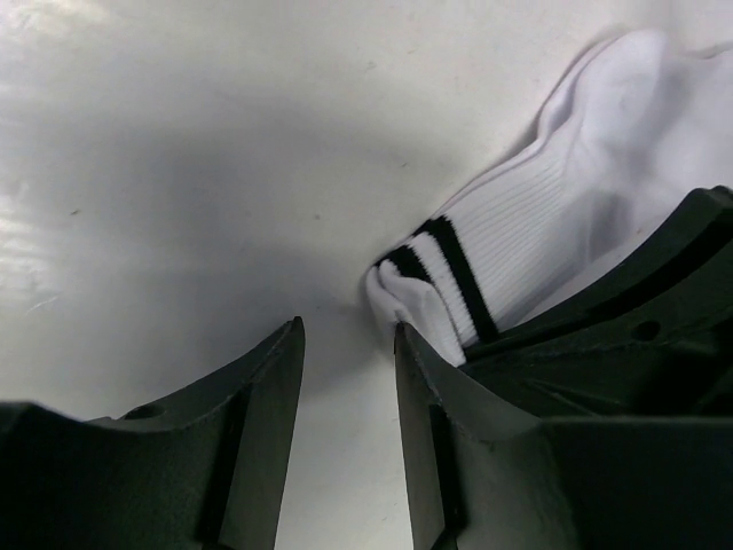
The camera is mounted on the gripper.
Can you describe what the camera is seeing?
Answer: A ribbed white cloth item with black stripes lies on a pale, slightly shiny surface. Two dark gripper fingers reach in from the bottom edge, and another dark gripper-like part on the right is touching the cloth. Soft shadows fall across the surface.
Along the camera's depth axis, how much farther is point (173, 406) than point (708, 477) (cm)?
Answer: My estimate is 4.7 centimeters.
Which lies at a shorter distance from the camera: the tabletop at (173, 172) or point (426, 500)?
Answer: Point (426, 500) is nearer.
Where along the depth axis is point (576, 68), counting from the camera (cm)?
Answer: I'd estimate 17.6 centimeters.
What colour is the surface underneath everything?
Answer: The surface is a pale greyish white.
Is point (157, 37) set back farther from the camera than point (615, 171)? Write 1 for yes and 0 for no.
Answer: 0
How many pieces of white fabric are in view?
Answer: Just one.
